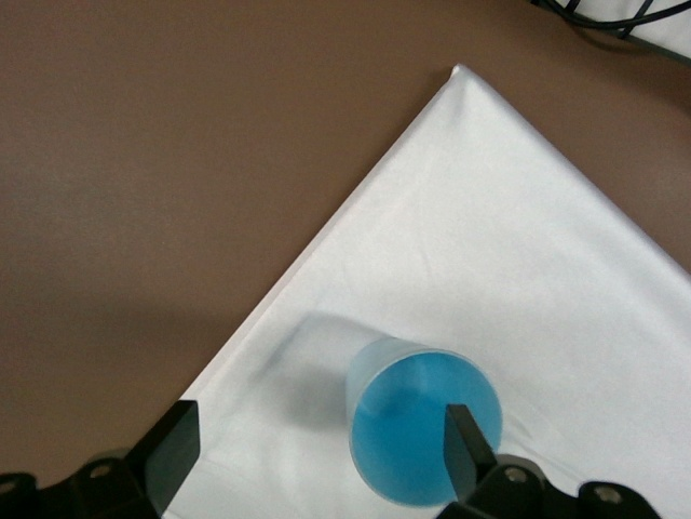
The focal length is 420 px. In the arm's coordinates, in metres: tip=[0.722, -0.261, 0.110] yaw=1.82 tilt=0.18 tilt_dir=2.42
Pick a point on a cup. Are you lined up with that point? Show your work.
Cup: at (402, 383)
Where the gripper would land: (307, 361)
Offset right in the picture ≈ 0.062 m
Offset up in the picture ≈ -0.017 m
Picture right, in the arm's axes = (cos(yaw), sin(yaw)) = (cos(1.82), sin(1.82)) = (-0.247, 0.969)
Picture up, in the arm's axes = (-sin(yaw), cos(yaw)) = (-0.969, -0.247)
Move = offset right · picture right + offset up · picture up = 0.062 · (-0.247, 0.969) + (-0.017) · (-0.969, -0.247) = (0.001, 0.064) m
New position = tip + move = (0.722, -0.261) + (0.001, 0.064) = (0.723, -0.197) m
Length of the move = √(0.001² + 0.064²) = 0.064 m
Lined up (within 0.02 m)? 0.064 ≥ 0.02, so no
